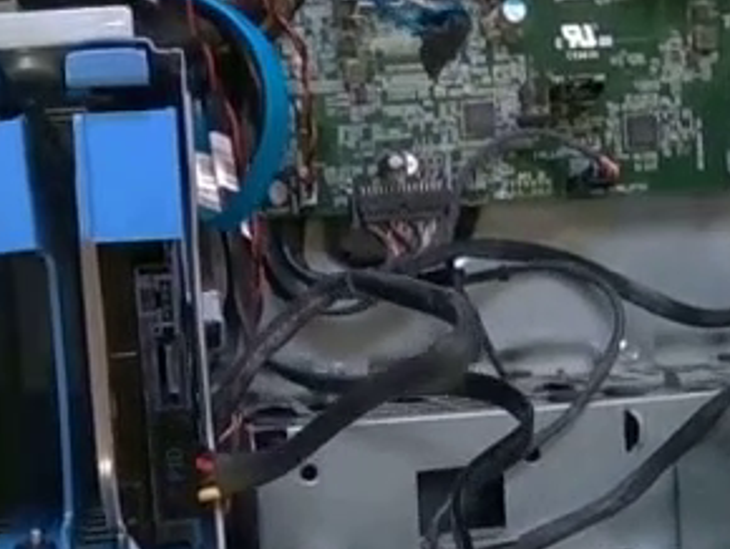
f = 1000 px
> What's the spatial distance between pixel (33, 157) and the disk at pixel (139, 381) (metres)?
0.051m.
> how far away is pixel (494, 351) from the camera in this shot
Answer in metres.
0.374m.
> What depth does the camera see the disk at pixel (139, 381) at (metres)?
0.203m.
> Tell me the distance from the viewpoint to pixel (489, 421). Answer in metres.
0.276m.
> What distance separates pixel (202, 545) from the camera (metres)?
0.203m.
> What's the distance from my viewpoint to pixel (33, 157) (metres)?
0.201m.
